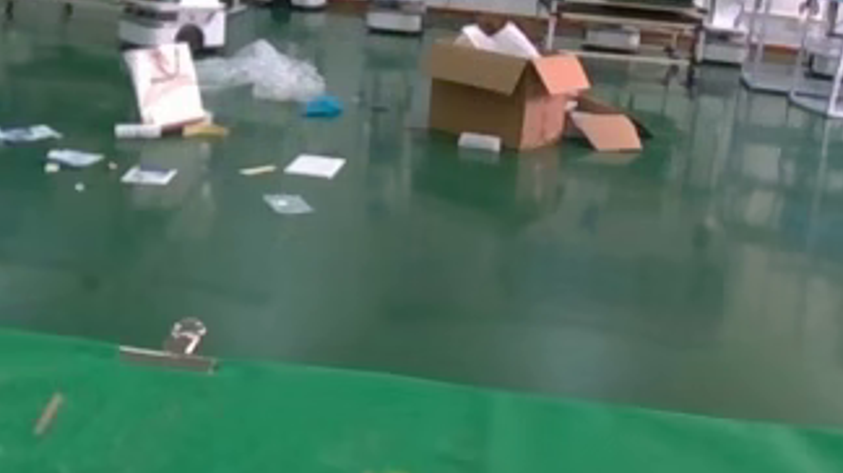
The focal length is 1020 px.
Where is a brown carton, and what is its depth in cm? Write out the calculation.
Pixel: (500, 94)
Edges: (431, 88), (568, 105)
Span in pixels = √((568 − 431)² + (105 − 88)²) = 138 px
True span ≈ 58.7 cm
Depth = focal length × true span ÷ span in pixels = 1020 × 58.7 ÷ 138 = 433.9 cm
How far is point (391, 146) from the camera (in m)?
4.328
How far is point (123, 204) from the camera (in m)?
3.284
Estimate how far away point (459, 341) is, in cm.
265.8
